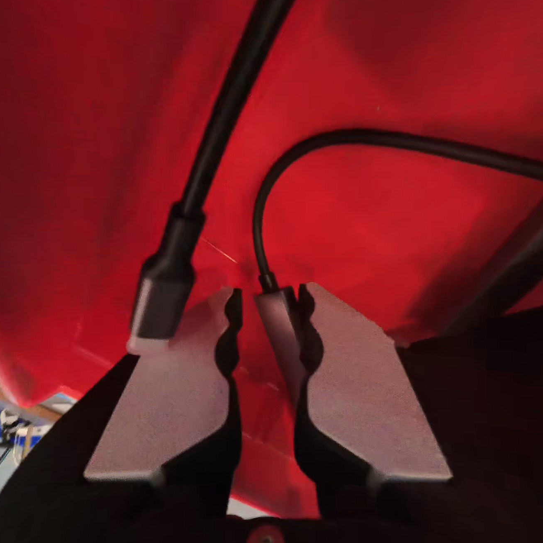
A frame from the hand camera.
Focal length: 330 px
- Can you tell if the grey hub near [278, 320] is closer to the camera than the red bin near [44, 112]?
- Nope.
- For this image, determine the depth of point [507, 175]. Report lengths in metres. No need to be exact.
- 0.11 metres.
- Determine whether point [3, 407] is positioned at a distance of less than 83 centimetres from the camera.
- Nope.
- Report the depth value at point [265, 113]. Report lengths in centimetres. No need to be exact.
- 12 centimetres.
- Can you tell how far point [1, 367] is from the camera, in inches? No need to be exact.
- 3 inches.
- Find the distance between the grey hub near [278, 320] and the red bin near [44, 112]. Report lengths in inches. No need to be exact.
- 4 inches.
